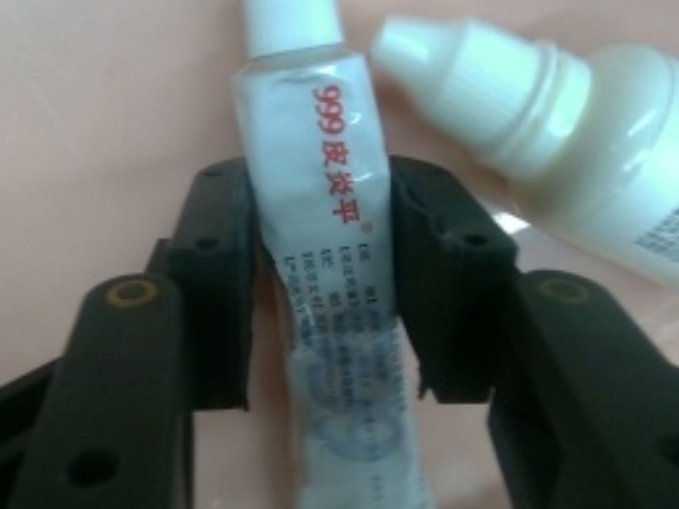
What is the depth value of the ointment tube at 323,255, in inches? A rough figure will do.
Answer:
4 inches
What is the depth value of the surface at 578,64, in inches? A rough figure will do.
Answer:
4 inches
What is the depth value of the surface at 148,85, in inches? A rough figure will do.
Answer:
4 inches
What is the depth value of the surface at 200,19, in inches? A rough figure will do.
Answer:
4 inches
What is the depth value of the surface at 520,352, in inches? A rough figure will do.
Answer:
3 inches
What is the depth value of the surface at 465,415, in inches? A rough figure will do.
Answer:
5 inches
